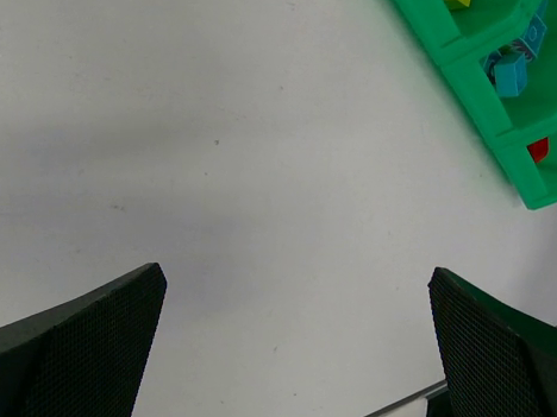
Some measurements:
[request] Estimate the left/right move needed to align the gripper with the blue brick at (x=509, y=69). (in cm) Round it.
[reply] 18 right
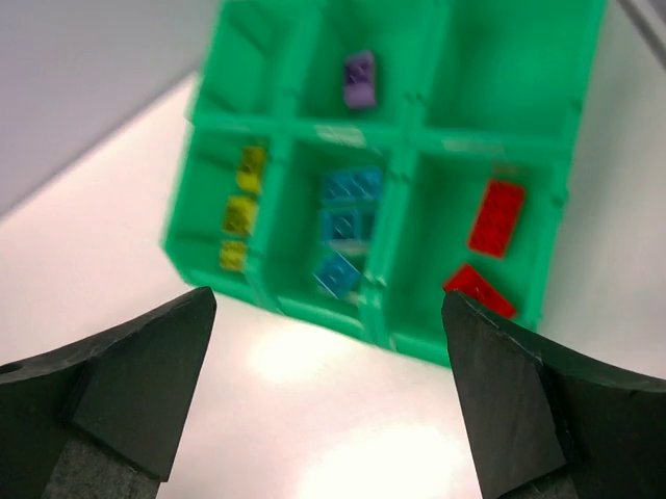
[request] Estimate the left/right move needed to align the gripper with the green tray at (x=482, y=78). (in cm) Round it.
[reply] 14 right
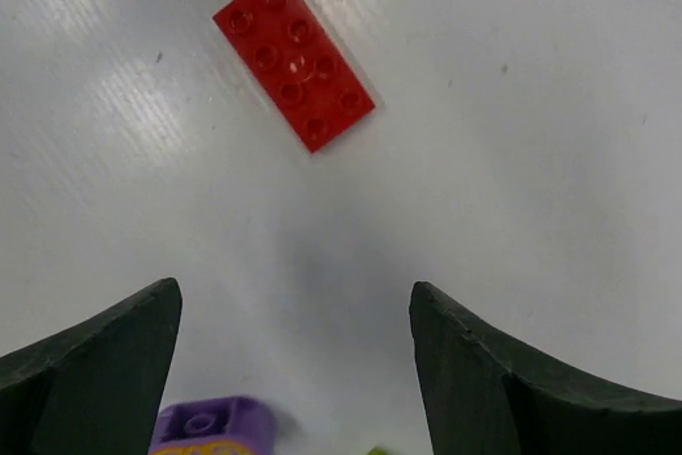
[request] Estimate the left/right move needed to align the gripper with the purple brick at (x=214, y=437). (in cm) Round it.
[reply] 4 left
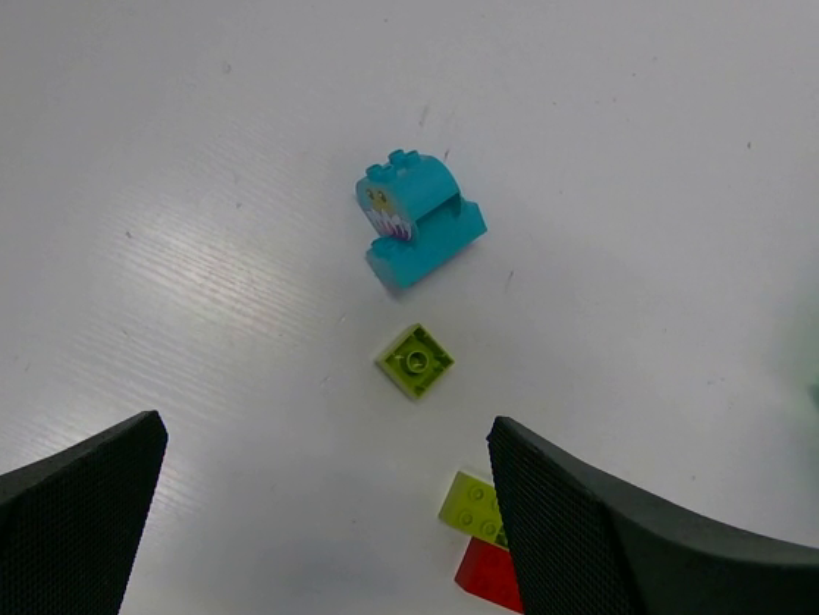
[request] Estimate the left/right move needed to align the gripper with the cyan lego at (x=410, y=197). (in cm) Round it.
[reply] 4 right
